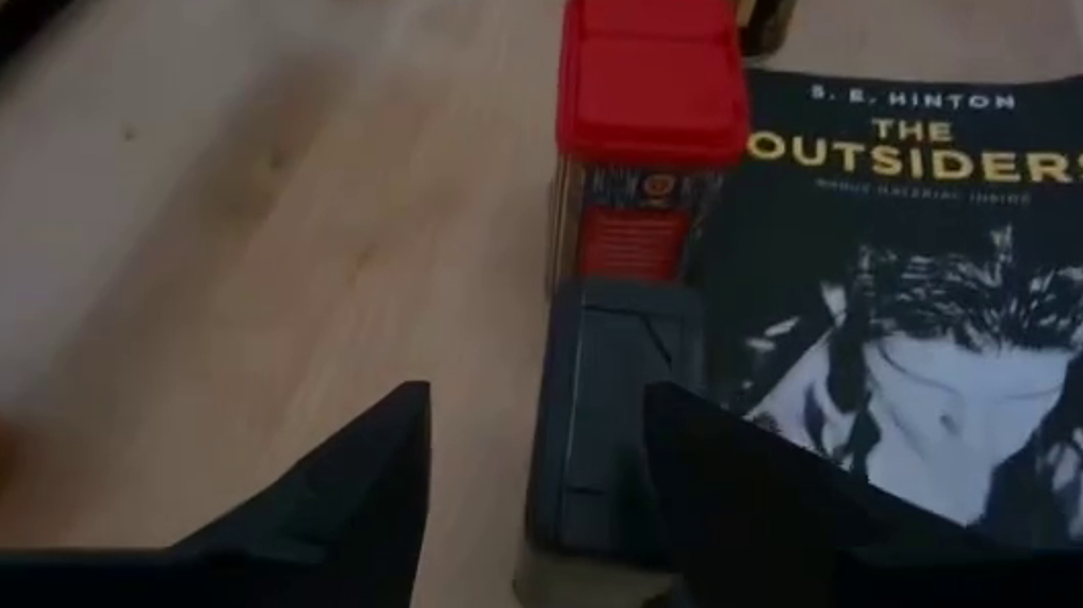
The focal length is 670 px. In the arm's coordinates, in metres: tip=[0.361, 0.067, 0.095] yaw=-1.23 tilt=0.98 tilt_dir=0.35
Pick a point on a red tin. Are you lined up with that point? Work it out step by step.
Red tin: pixel (650, 119)
Going straight down, the gripper lands at: (537, 449)
Gap right in the image ≈ 0.033 m
Gap up in the image ≈ 0.084 m
Image right, in the arm's axes = (cos(yaw), sin(yaw)) = (cos(-1.23), sin(-1.23)) = (0.334, -0.942)
Image up, in the arm's axes = (-sin(yaw), cos(yaw)) = (0.942, 0.334)
Move = gap right × image right + gap up × image up = 0.033 × (0.334, -0.942) + 0.084 × (0.942, 0.334) = (0.090, -0.003) m
Target = tip + move = (0.361, 0.067) + (0.090, -0.003) = (0.451, 0.064) m
Length of the move = √(0.090² + (-0.003)²) = 0.090 m
Lined up (within 0.02 m)? 0.090 ≥ 0.02, so no
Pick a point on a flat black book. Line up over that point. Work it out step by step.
Flat black book: pixel (926, 314)
Going straight down, the gripper lands at: (537, 449)
Gap right in the image ≈ 0.127 m
Gap up in the image ≈ 0.067 m
Image right, in the arm's axes = (cos(yaw), sin(yaw)) = (cos(-1.23), sin(-1.23)) = (0.334, -0.942)
Image up, in the arm's axes = (-sin(yaw), cos(yaw)) = (0.942, 0.334)
Move = gap right × image right + gap up × image up = 0.127 × (0.334, -0.942) + 0.067 × (0.942, 0.334) = (0.106, -0.097) m
Target = tip + move = (0.361, 0.067) + (0.106, -0.097) = (0.467, -0.030) m
Length of the move = √(0.106² + (-0.097)²) = 0.144 m
Already lined up (within 0.02 m)? 0.144 ≥ 0.02, so no
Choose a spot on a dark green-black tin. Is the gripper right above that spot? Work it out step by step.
Dark green-black tin: pixel (617, 416)
Going straight down, the gripper lands at: (537, 449)
Gap right in the image ≈ 0.016 m
Gap up in the image ≈ 0.006 m
Image right, in the arm's axes = (cos(yaw), sin(yaw)) = (cos(-1.23), sin(-1.23)) = (0.334, -0.942)
Image up, in the arm's axes = (-sin(yaw), cos(yaw)) = (0.942, 0.334)
Move = gap right × image right + gap up × image up = 0.016 × (0.334, -0.942) + 0.006 × (0.942, 0.334) = (0.011, -0.013) m
Target = tip + move = (0.361, 0.067) + (0.011, -0.013) = (0.372, 0.054) m
Length of the move = √(0.011² + (-0.013)²) = 0.017 m
Lined up (within 0.02 m)? 0.017 < 0.02, so yes
